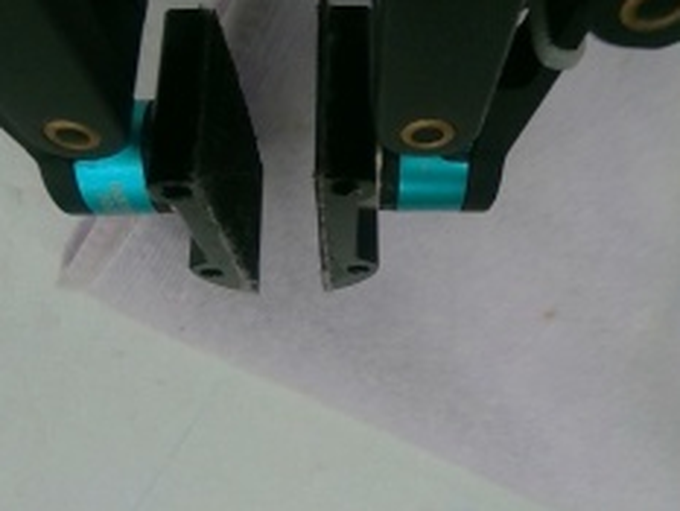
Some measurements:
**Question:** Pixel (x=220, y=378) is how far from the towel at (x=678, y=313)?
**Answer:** approximately 11.6 cm

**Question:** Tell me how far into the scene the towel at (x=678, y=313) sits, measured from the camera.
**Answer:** approximately 15.8 cm

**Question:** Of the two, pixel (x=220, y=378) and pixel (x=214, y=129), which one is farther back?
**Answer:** pixel (x=220, y=378)

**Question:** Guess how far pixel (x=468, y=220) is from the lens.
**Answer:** approximately 12.9 cm

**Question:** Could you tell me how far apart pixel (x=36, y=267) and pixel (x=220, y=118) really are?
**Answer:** approximately 7.6 cm

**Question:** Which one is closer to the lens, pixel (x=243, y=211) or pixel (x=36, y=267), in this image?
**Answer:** pixel (x=243, y=211)

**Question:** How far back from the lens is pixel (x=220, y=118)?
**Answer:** approximately 8.2 cm

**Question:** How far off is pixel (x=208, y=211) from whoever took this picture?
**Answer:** approximately 8.0 cm

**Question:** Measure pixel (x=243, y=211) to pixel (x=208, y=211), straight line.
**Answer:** approximately 1.6 cm

